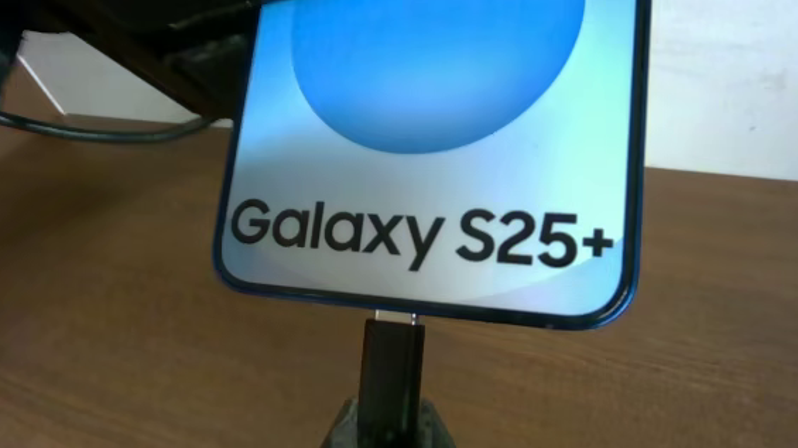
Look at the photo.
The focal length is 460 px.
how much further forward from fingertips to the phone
About 0.7 cm
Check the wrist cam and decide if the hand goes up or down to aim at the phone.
Up
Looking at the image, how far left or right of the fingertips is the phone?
0.6 cm to the right
